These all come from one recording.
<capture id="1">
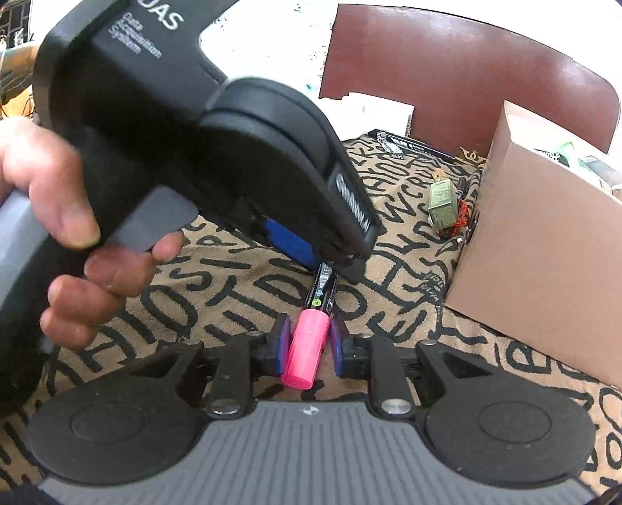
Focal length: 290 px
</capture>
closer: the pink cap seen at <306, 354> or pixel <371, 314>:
the pink cap seen at <306, 354>
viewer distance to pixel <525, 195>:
107 mm
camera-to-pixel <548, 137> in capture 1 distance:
240 mm
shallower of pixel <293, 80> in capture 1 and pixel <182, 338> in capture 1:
pixel <182, 338> in capture 1
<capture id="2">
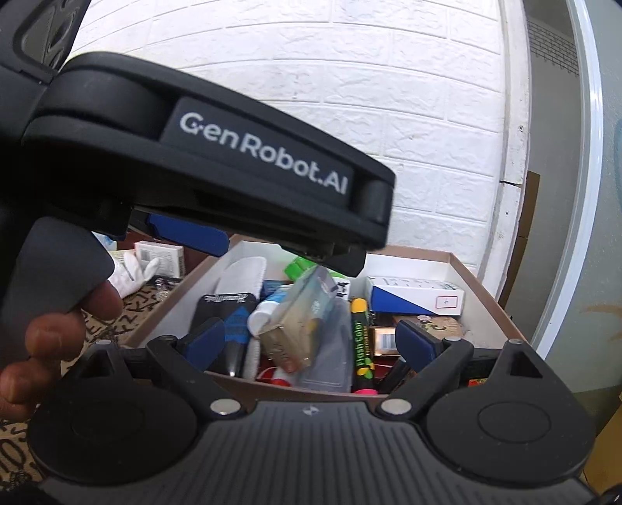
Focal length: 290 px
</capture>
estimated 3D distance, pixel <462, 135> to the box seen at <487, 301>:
260 mm
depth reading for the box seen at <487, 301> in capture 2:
250 mm
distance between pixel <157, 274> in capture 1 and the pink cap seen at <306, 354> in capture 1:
116 mm
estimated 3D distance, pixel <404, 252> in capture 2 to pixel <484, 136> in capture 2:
228 mm
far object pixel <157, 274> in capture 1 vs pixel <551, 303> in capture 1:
pixel <157, 274> in capture 1
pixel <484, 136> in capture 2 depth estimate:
360 mm
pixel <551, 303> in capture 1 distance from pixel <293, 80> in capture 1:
548 mm
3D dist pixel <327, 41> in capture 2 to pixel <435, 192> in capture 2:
290 mm
